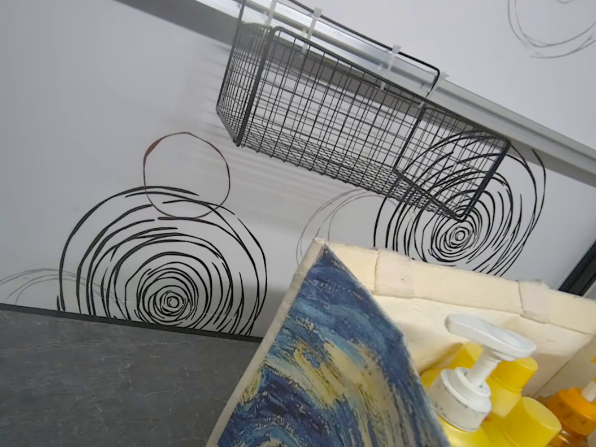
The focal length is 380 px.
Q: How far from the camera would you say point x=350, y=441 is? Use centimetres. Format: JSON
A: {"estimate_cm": 19.0}
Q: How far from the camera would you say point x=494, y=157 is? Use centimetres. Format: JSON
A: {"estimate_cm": 65.3}
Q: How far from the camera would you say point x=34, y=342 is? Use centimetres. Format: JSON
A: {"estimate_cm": 42.6}
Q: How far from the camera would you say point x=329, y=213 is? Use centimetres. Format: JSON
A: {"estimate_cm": 61.0}
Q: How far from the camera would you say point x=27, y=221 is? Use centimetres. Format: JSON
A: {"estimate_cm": 46.9}
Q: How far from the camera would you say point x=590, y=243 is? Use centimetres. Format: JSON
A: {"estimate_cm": 80.0}
